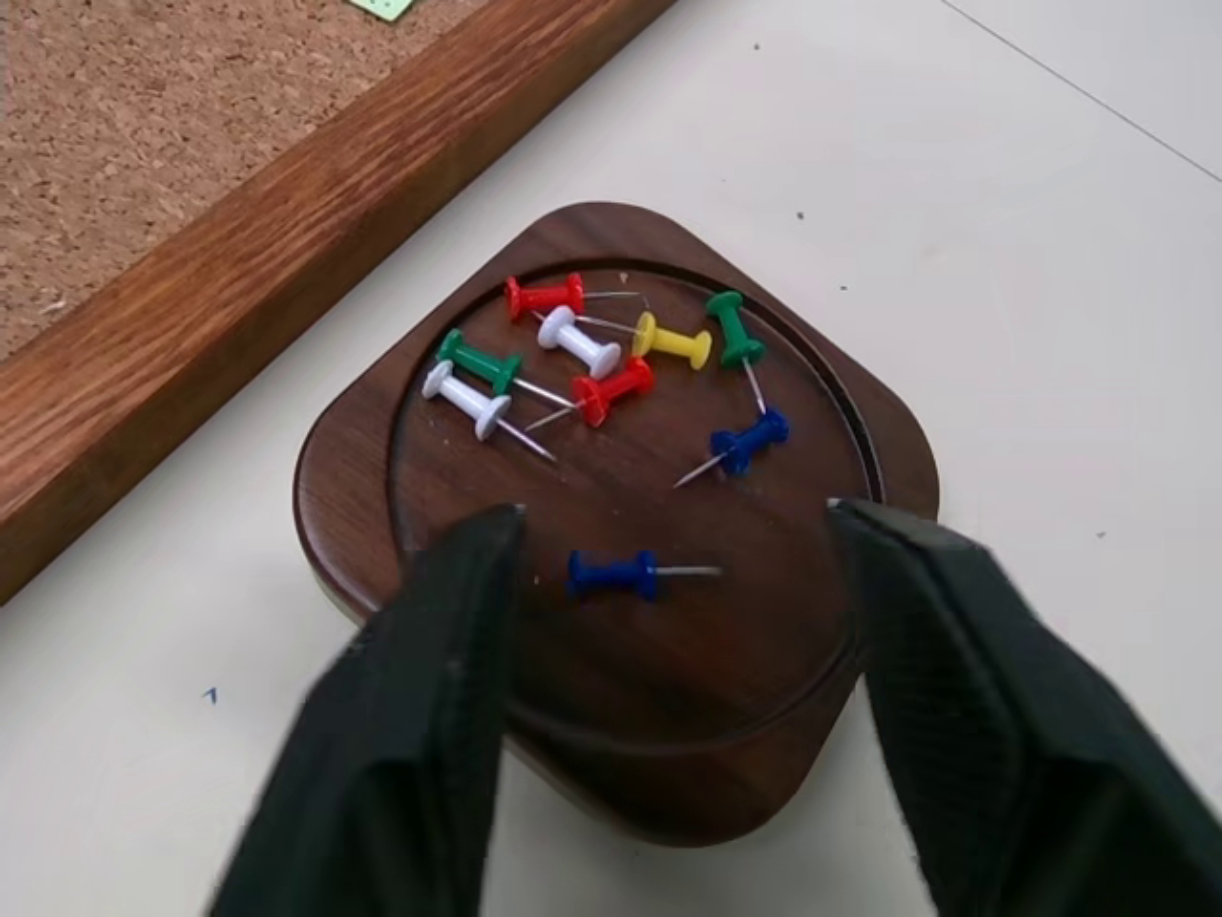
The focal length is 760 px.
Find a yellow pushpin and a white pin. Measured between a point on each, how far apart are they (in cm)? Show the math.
Yellow pushpin: at (652, 339), depth ~ 13.8 cm
White pin: at (558, 333), depth ~ 13.2 cm
Difference across the image ~ 1.7 cm
Depth difference = 13.8 - 13.2 = 0.6 cm
Distance = sqrt(difference across the image**2 + depth difference**2) = sqrt(1.7**2 + 0.6**2) = 1.8 cm
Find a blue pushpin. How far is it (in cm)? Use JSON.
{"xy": [638, 574], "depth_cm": 12.0}
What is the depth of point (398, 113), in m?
0.13
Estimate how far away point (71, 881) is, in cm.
9.4
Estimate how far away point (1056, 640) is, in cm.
6.7
